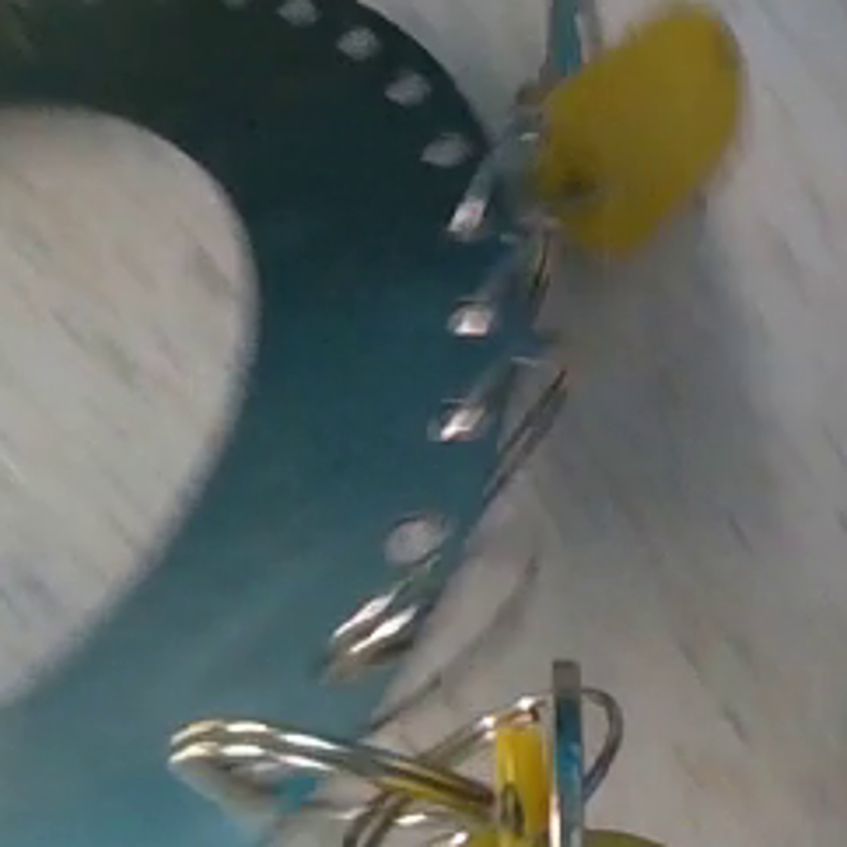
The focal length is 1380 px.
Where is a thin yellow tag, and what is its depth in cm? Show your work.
Pixel: (645, 120)
Endpoints: (585, 67), (702, 184)
Apparent span = √((702 - 585)² + (184 - 67)²) = 165 px
Real span ≈ 2.3 cm
Depth = focal length · real span / apparent span = 1380 · 2.3 / 165 = 19.2 cm
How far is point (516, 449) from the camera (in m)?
0.182
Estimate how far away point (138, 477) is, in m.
0.175
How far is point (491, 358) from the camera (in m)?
0.160
